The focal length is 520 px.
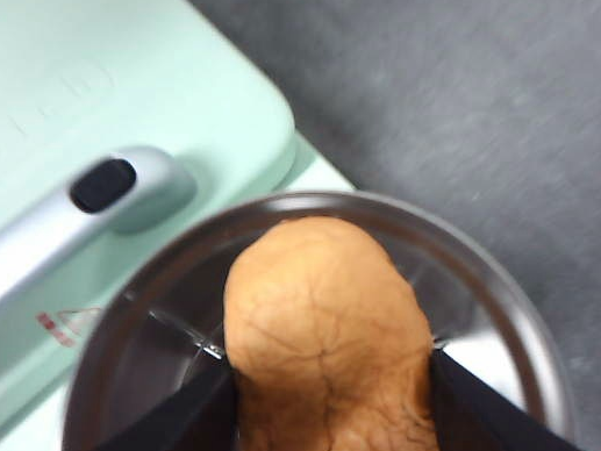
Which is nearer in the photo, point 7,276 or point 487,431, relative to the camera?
point 487,431

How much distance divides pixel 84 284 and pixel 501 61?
29.5cm

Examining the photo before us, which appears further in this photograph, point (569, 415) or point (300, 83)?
point (300, 83)

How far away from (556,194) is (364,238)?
0.257 meters

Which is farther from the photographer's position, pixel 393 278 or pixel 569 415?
pixel 569 415

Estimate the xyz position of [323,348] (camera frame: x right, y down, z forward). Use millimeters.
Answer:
(5, 25, 107)

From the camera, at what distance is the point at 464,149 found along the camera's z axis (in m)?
0.336

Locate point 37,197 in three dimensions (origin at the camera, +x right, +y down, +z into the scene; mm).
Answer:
(-107, -11, 222)

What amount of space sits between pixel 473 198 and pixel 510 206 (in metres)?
0.024

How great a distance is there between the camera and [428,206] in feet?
1.066

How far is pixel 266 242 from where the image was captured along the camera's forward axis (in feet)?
0.398

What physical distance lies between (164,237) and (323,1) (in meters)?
0.222

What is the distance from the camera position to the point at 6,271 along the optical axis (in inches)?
7.10

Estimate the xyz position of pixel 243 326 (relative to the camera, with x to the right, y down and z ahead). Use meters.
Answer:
(-0.012, 0.021, 0.110)

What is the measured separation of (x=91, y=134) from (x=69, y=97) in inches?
0.83

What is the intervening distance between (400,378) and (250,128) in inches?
6.05

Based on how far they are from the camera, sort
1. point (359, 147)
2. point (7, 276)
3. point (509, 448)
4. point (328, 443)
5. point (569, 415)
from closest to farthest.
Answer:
point (509, 448)
point (328, 443)
point (569, 415)
point (7, 276)
point (359, 147)

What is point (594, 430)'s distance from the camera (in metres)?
0.289

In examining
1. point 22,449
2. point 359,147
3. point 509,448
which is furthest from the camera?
point 359,147

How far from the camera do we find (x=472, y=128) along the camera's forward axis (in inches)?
13.39

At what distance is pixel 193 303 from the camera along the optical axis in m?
0.194

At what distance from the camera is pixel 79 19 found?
25.1 cm

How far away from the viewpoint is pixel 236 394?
114 mm
